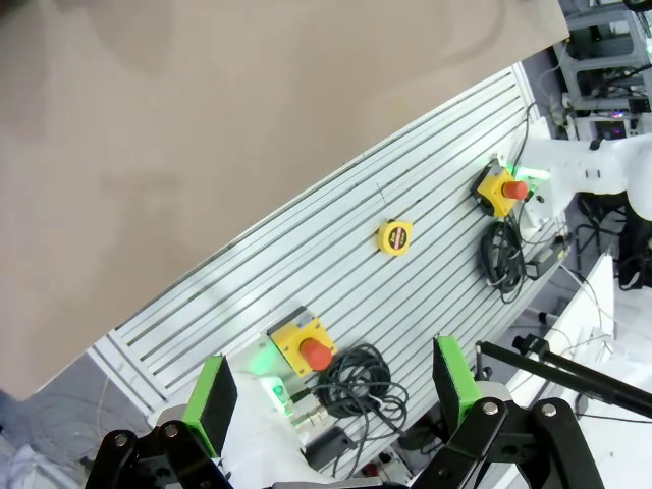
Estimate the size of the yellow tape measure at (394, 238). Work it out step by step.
Physical size ≈ 6.1 cm
Edge pixels: (394, 220), (394, 256)
Size in the image = 256 - 220 = 36 px
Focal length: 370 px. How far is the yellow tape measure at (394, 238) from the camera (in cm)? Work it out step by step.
Depth = focal length * physical size / size in the image = 370 * 6.1 / 36 = 62.7 cm
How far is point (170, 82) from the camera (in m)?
0.321
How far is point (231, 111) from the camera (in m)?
0.356
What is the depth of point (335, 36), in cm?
39.0
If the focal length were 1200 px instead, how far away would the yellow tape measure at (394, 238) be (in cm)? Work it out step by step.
Depth = focal length * physical size / size in the image = 1200 * 6.1 / 36 = 203.3 cm
